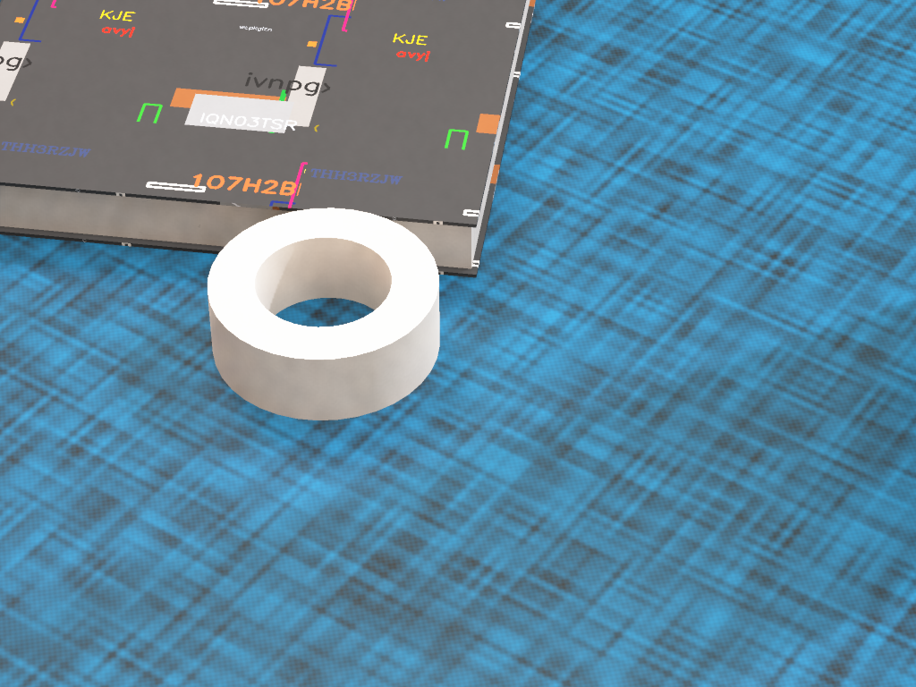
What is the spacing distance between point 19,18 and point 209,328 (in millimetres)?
119

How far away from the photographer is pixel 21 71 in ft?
2.301

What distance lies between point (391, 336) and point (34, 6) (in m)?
0.165

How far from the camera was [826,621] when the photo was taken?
0.582 m

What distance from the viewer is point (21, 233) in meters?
0.678

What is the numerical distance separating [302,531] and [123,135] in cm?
13.2

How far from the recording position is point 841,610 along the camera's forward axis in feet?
1.918

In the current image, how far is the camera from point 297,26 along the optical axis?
715 millimetres

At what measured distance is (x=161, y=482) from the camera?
61.4 cm

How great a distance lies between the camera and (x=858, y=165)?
2.290 feet

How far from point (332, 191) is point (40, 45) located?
99mm

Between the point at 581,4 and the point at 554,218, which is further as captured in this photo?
the point at 581,4

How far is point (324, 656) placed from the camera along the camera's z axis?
576 millimetres

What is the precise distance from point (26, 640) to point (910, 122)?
0.275m

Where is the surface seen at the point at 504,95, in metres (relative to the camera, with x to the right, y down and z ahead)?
(0.012, -0.063, 0.693)

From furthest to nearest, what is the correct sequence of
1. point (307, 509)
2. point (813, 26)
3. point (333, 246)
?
point (813, 26)
point (333, 246)
point (307, 509)

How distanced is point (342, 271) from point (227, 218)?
0.034 meters

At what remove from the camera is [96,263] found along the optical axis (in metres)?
0.671

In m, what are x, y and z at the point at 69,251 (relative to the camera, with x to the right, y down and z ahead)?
(-0.096, -0.023, 0.674)

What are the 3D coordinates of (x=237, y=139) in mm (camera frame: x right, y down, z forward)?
(-55, -51, 680)

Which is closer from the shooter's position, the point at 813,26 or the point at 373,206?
the point at 373,206

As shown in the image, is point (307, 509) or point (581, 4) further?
point (581, 4)

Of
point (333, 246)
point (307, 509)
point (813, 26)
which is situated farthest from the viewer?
point (813, 26)
